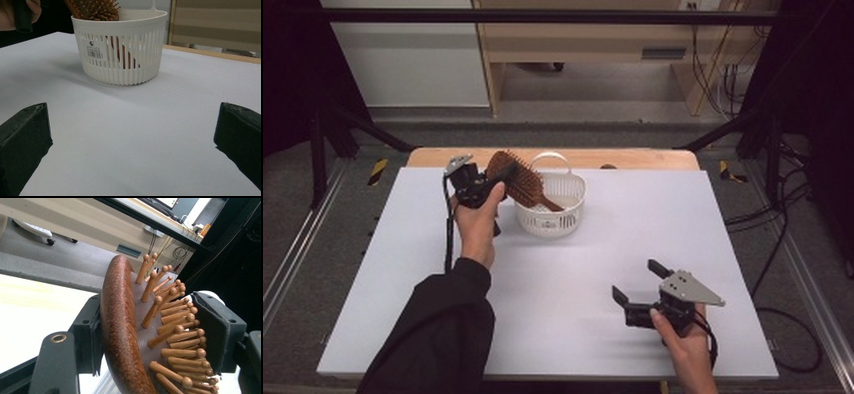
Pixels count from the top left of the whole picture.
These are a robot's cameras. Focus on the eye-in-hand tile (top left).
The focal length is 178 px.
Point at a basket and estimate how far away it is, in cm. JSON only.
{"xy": [121, 52], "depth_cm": 26.1}
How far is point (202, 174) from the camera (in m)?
0.15
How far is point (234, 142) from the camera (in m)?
0.08
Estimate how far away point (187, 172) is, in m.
0.16
